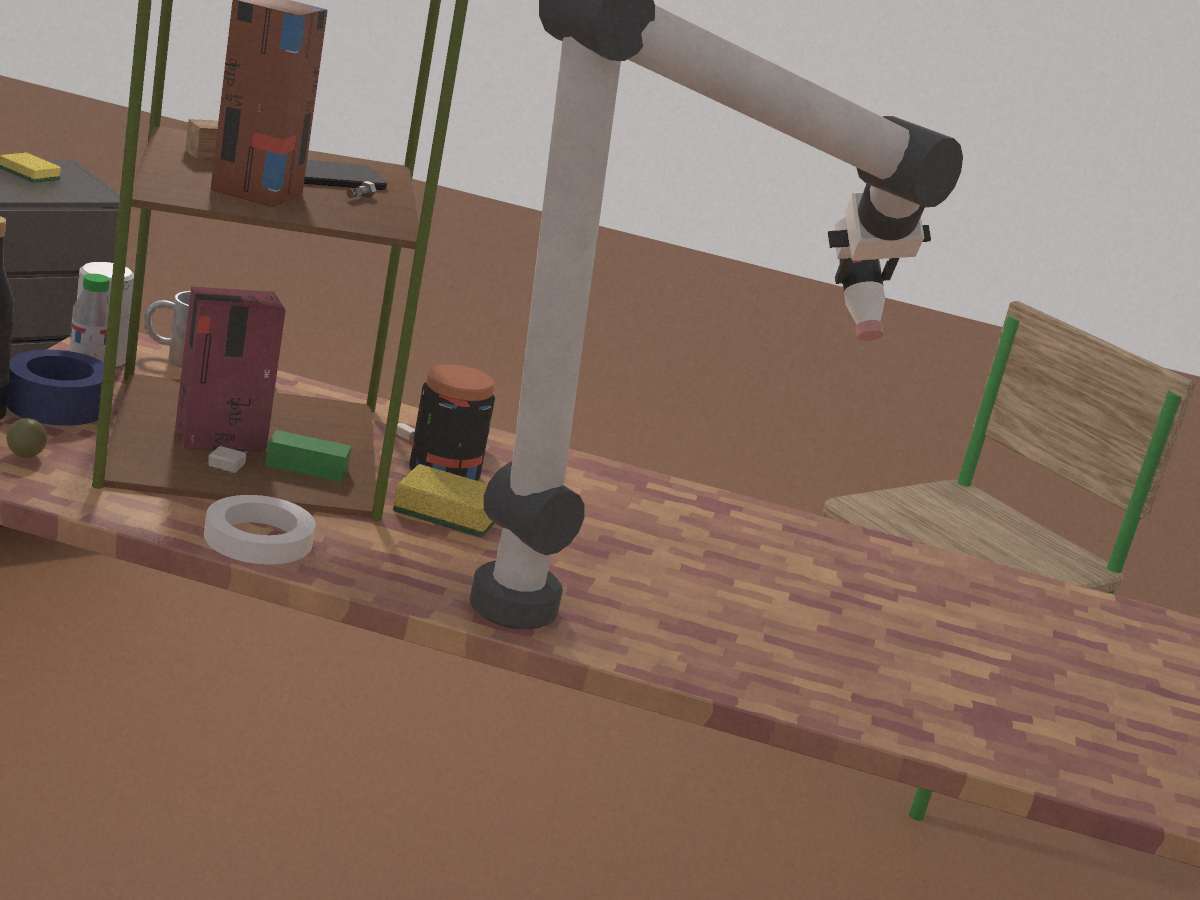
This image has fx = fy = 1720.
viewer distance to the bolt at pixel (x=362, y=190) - 1.90 m
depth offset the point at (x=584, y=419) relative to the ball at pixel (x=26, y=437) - 2.83 m
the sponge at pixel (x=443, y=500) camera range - 1.93 m
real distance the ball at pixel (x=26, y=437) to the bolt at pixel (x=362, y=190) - 0.45 m
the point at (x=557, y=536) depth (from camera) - 1.73 m
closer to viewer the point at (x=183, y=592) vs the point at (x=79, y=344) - the point at (x=79, y=344)
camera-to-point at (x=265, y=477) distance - 1.94 m
